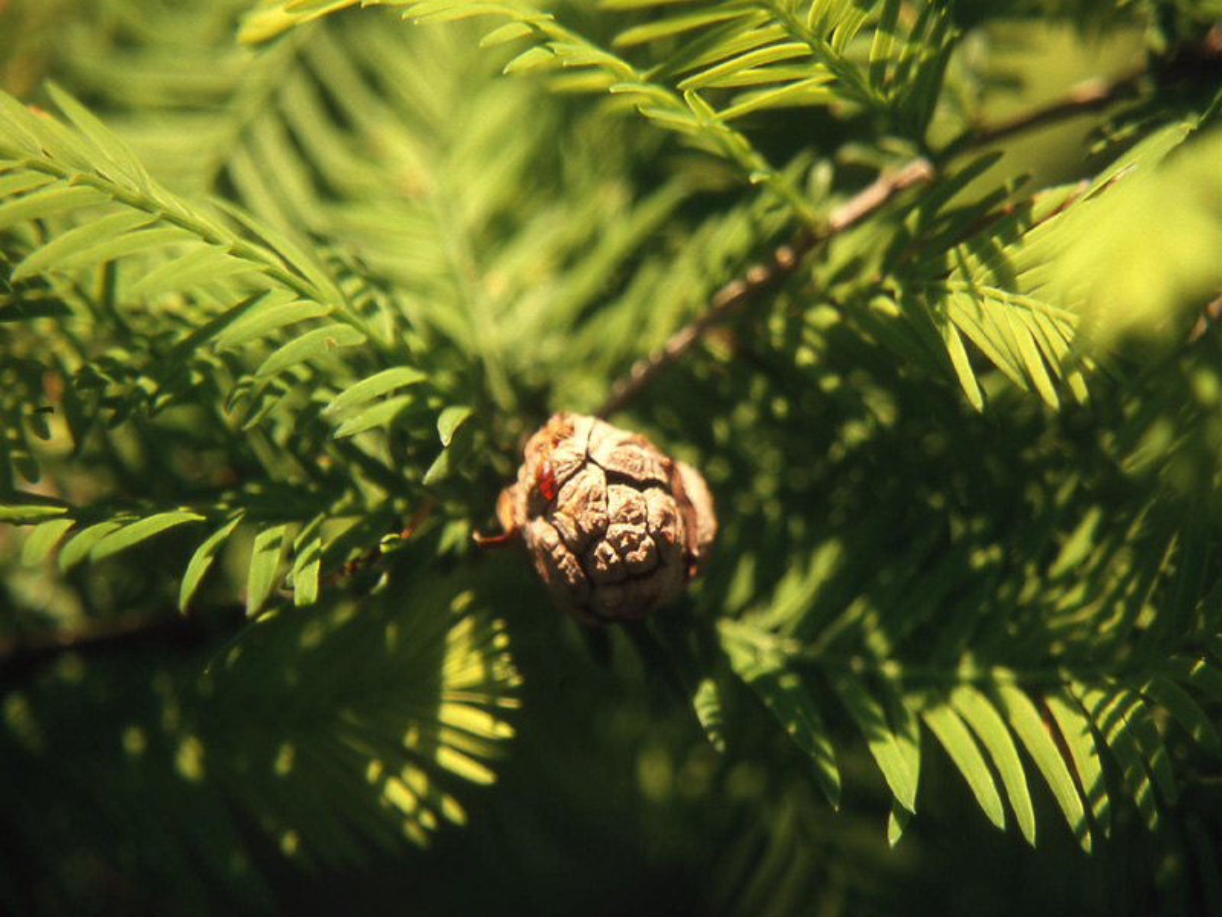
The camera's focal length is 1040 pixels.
### Quick one: is the pine cone at (607, 518) under 5 centimeters wide?
Yes

